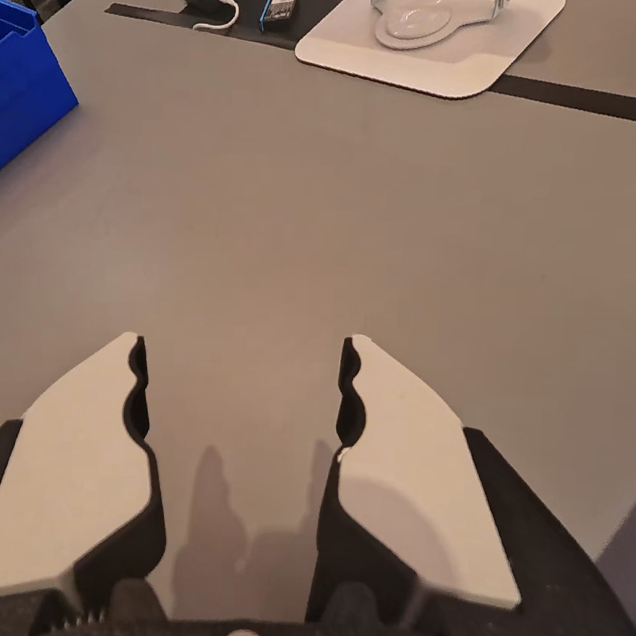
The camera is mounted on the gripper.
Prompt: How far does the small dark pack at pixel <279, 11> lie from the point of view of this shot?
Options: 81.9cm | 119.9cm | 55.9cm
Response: 55.9cm

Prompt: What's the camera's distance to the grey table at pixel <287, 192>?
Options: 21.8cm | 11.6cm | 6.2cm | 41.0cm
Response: 41.0cm

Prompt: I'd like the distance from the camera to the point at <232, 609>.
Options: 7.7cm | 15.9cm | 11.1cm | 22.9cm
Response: 22.9cm

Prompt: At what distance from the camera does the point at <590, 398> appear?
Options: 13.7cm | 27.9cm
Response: 27.9cm

